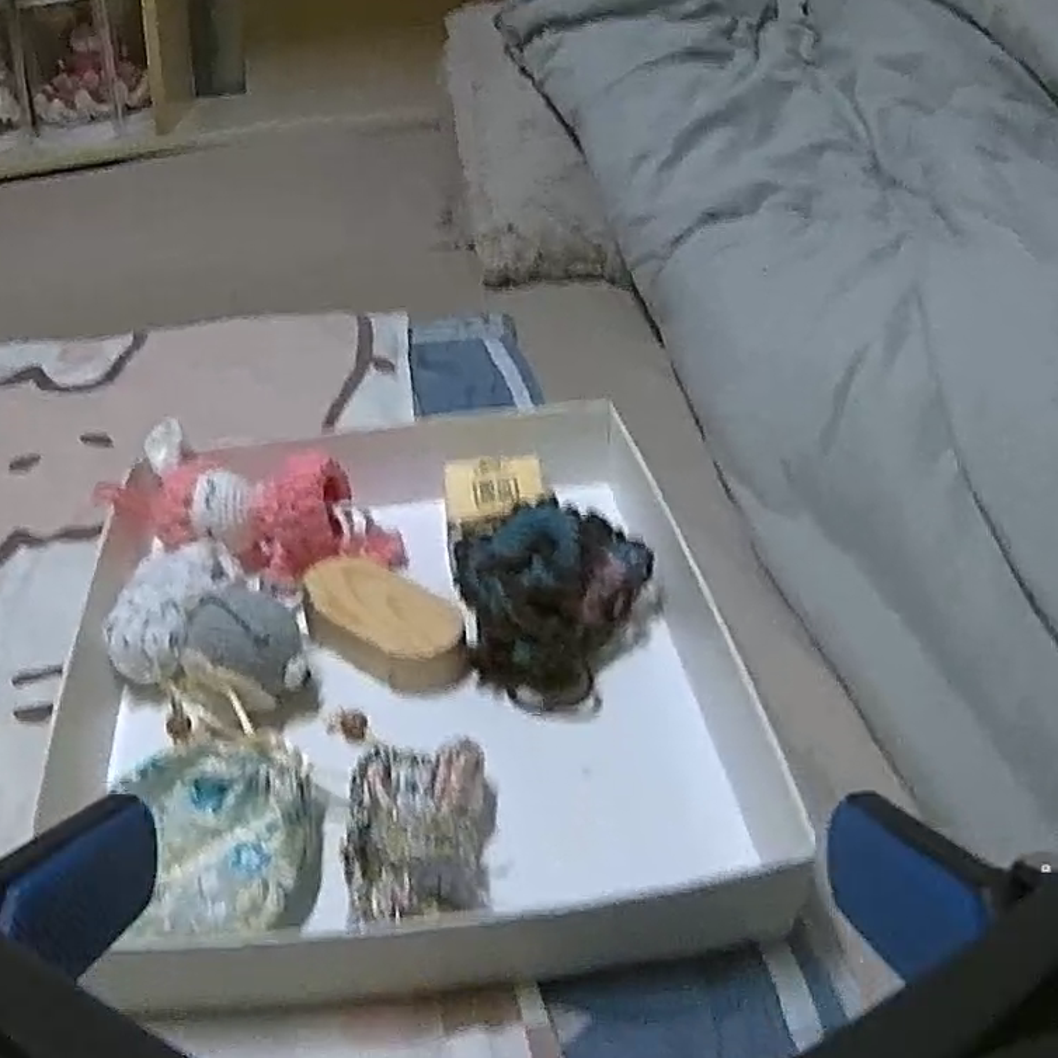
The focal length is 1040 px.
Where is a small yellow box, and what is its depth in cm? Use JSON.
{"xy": [474, 486], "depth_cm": 53.4}
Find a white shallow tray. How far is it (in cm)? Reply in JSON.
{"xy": [654, 828], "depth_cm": 38.3}
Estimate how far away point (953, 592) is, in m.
0.428
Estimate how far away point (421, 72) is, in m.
1.350
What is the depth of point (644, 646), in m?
0.468
